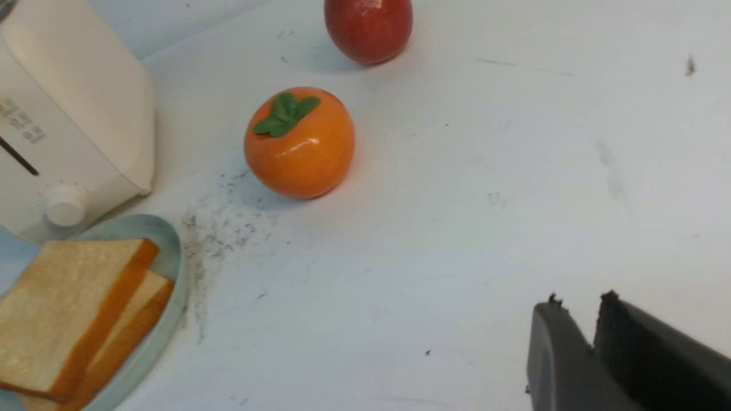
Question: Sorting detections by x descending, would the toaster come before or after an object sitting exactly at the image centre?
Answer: After

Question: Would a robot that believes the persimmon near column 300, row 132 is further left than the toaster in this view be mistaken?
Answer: Yes

